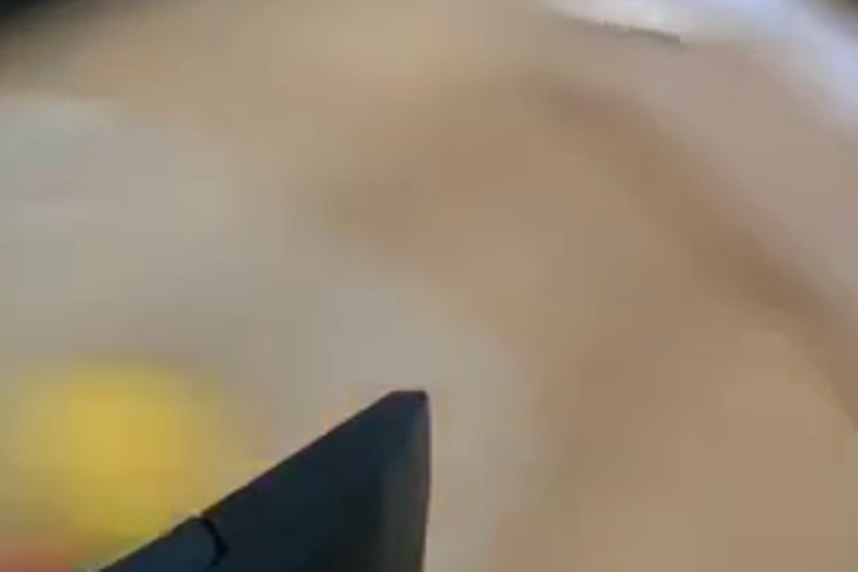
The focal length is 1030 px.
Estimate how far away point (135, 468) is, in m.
0.252
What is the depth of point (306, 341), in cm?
29.8
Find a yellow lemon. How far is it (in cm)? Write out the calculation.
Location: (128, 440)
Endpoints: (20, 499), (217, 391)
Size in pixels = √((217 - 20)² + (499 - 391)²) = 225 px
Real size ≈ 5.4 cm
Depth = focal length × real size / size in pixels = 1030 × 5.4 / 225 = 24.7 cm
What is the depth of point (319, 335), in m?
0.302
